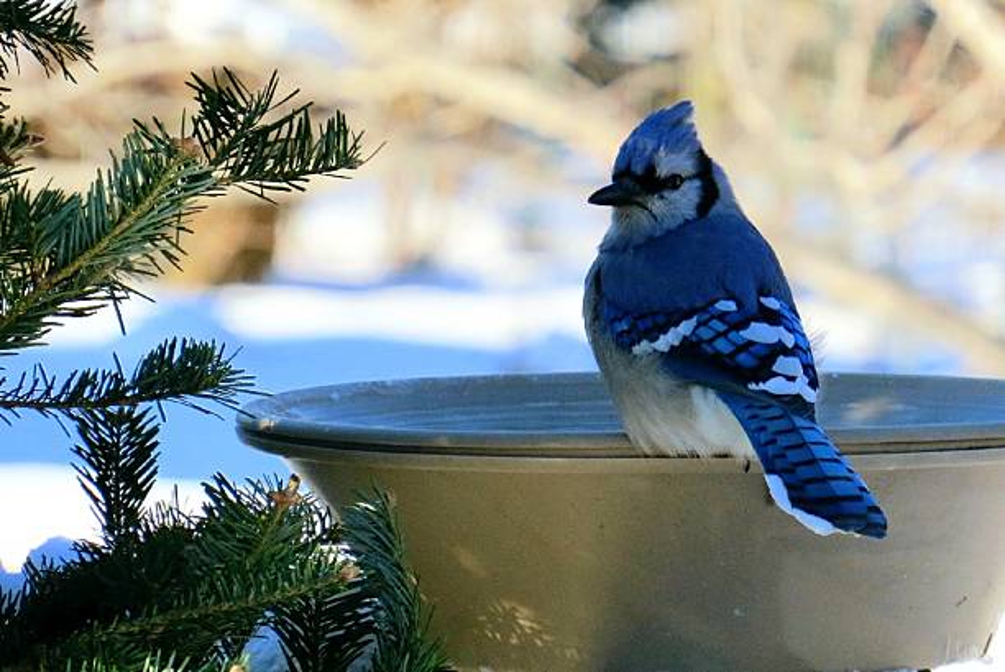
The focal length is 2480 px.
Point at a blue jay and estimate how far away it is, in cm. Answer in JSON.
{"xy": [708, 331], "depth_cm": 129.0}
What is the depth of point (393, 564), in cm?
103.8
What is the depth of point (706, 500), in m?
1.165
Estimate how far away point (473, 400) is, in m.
1.392
